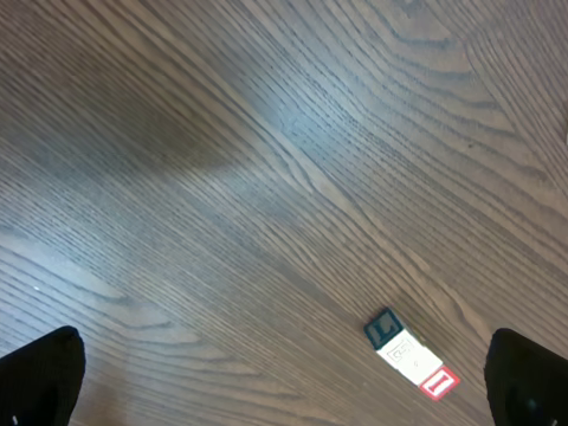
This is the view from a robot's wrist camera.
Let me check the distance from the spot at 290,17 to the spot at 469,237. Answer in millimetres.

Approx. 222 mm

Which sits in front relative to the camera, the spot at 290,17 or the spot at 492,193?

The spot at 290,17

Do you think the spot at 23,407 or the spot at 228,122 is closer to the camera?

The spot at 23,407

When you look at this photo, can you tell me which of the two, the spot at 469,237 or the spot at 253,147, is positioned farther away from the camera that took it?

The spot at 469,237

